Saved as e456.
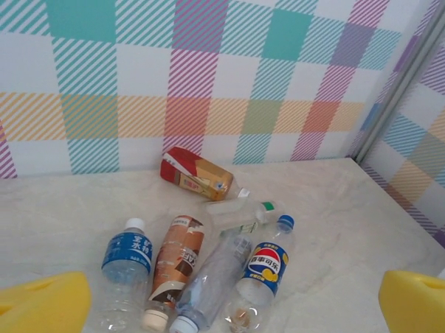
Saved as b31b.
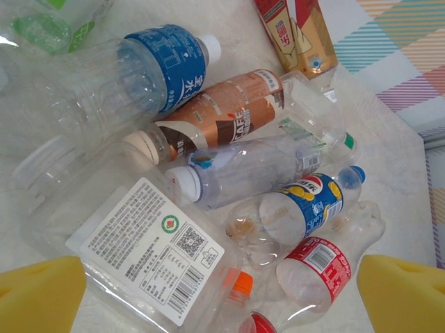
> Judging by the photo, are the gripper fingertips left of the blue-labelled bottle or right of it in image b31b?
Right.
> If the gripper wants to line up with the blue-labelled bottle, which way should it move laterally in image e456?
Left.
